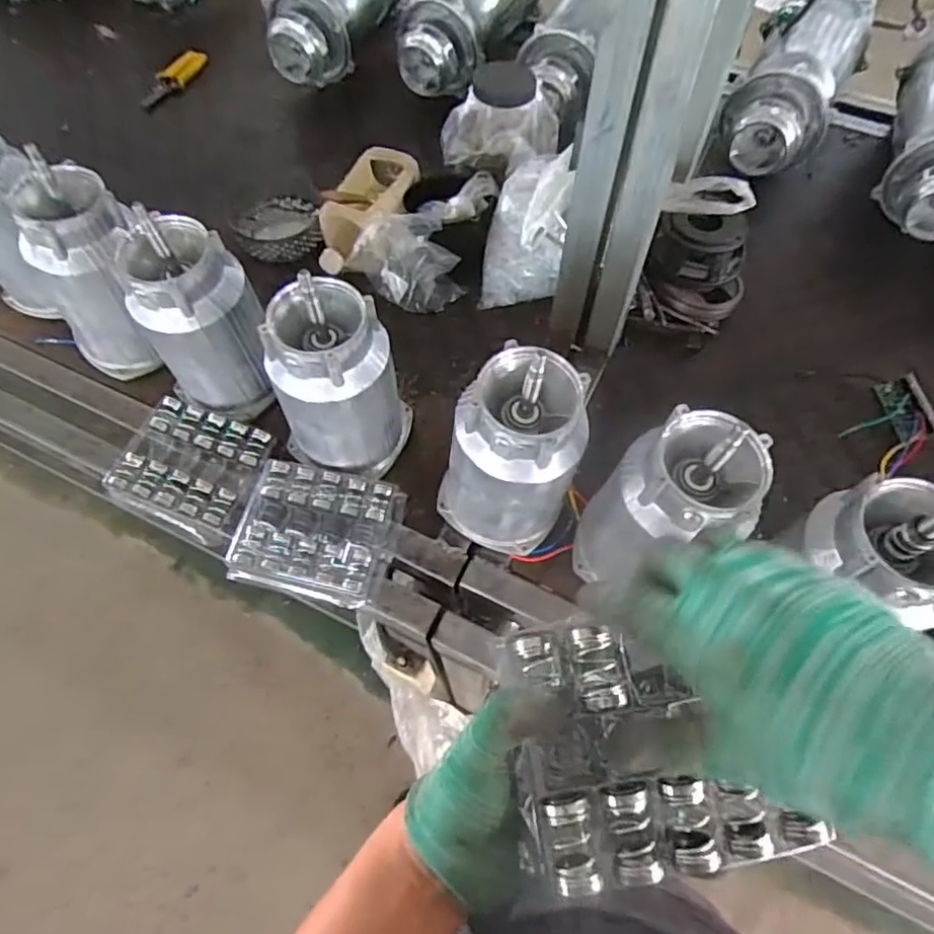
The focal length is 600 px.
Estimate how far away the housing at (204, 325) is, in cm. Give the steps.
Edge pixels: (133, 206), (267, 409)
Actual size across the view ≈ 26.5 cm
Apparent size = √((267 - 133)² + (409 - 206)²) = 243 px
Distance from the camera = focal length × actual size / apparent size = 600 × 26.5 / 243 = 65.4 cm
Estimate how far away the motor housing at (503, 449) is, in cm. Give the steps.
Edge pixels: (552, 351), (474, 543)
Actual size across the view ≈ 20.2 cm
Apparent size = √((552 - 474)² + (543 - 351)²) = 207 px
Distance from the camera = focal length × actual size / apparent size = 600 × 20.2 / 207 = 58.6 cm
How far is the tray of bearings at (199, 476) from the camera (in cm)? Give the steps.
Edge pixels: (131, 439), (249, 498)
Actual size across the view ≈ 15.2 cm
Apparent size = √((249 - 131)² + (498 - 439)²) = 132 px
Distance from the camera = focal length × actual size / apparent size = 600 × 15.2 / 132 = 69.1 cm
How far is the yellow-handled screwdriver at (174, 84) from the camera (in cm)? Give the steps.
Edge pixels: (141, 107), (204, 52)
Actual size across the view ≈ 14.5 cm
Apparent size = √((204 - 141)² + (107 - 52)²) = 84 px
Distance from the camera = focal length × actual size / apparent size = 600 × 14.5 / 84 = 103.6 cm
